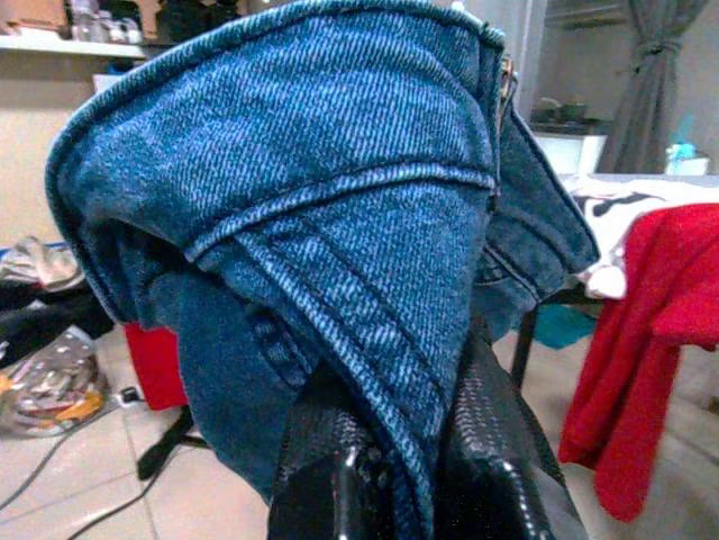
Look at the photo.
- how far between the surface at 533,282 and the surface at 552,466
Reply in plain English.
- Between the surface at 533,282 and the surface at 552,466, the distance is 10.6 centimetres.
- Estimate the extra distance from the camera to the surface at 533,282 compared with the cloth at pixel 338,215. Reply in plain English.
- The camera's distance to the surface at 533,282 is greater than its distance to the cloth at pixel 338,215 by 9.1 centimetres.
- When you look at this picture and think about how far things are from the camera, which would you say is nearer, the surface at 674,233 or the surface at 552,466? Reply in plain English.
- Between the surface at 674,233 and the surface at 552,466, the one that comes first in depth is the surface at 552,466.
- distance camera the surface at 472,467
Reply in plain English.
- The depth of the surface at 472,467 is 5.5 centimetres.
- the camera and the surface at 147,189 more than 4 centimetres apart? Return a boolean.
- true
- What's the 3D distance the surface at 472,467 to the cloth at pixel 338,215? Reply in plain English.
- A string stretched from the surface at 472,467 to the cloth at pixel 338,215 would measure 3.9 centimetres.
